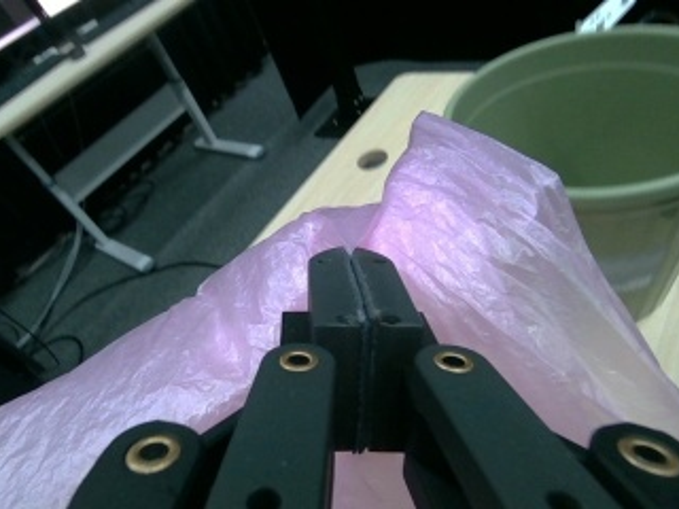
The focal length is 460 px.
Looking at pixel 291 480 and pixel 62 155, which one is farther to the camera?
pixel 62 155

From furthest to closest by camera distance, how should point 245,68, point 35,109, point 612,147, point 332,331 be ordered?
point 245,68 → point 35,109 → point 612,147 → point 332,331

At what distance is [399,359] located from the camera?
80mm

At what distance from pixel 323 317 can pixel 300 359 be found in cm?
1.1

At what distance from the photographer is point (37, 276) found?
208.4 centimetres

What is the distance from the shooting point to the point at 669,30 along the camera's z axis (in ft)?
1.286

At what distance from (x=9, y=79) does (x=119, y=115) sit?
1.799ft

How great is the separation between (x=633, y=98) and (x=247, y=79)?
273.0cm

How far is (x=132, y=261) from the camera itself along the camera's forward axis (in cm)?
185.8

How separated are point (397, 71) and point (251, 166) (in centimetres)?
78.7

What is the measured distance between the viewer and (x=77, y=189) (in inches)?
74.33

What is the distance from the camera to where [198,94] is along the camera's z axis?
2608 millimetres

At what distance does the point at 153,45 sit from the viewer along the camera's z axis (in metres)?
1.979

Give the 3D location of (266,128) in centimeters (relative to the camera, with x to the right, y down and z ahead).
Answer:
(-37.9, -64.7, 233.3)

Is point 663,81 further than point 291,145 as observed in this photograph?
No

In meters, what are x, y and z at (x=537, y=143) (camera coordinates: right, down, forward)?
(0.201, -0.114, 0.484)

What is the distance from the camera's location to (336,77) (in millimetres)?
1929
